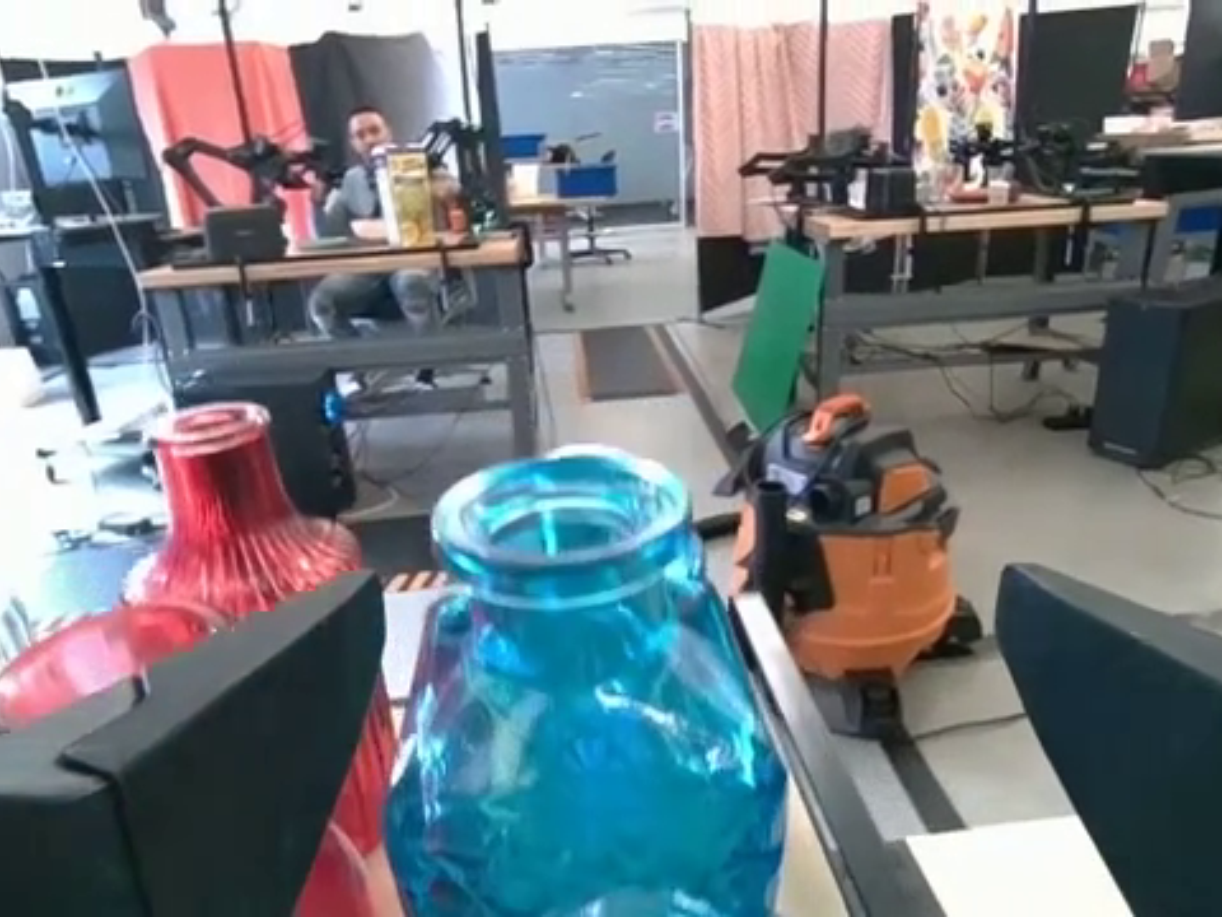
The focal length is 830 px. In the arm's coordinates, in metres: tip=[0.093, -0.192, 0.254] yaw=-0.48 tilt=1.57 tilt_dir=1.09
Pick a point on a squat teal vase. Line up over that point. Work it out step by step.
Squat teal vase: pixel (586, 801)
Going straight down, the gripper lands at: (710, 822)
Error right in the picture ≈ -0.018 m
Error up in the picture ≈ 0.000 m
Picture right, in the arm's axes = (cos(yaw), sin(yaw)) = (cos(-0.48), sin(-0.48)) = (0.887, -0.462)
Picture up, in the arm's axes = (-sin(yaw), cos(yaw)) = (0.462, 0.887)
Move = error right × picture right + error up × picture up = -0.018 × (0.887, -0.462) + 0.000 × (0.462, 0.887) = (-0.016, 0.008) m
Goal = tip + move = (0.093, -0.192) + (-0.016, 0.008) = (0.077, -0.184) m
Distance to move = √((-0.016)² + 0.008²) = 0.018 m
Already lined up (within 0.02 m)? 0.018 < 0.02, so yes
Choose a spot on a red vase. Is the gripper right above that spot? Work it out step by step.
Red vase: pixel (248, 551)
Going straight down, the gripper lands at: (710, 822)
Error right in the picture ≈ -0.104 m
Error up in the picture ≈ 0.086 m
Picture right, in the arm's axes = (cos(yaw), sin(yaw)) = (cos(-0.48), sin(-0.48)) = (0.887, -0.462)
Picture up, in the arm's axes = (-sin(yaw), cos(yaw)) = (0.462, 0.887)
Move = error right × picture right + error up × picture up = -0.104 × (0.887, -0.462) + 0.086 × (0.462, 0.887) = (-0.053, 0.124) m
Goal = tip + move = (0.093, -0.192) + (-0.053, 0.124) = (0.040, -0.068) m
Distance to move = √((-0.053)² + 0.124²) = 0.135 m
Lined up (within 0.02 m)? 0.135 ≥ 0.02, so no
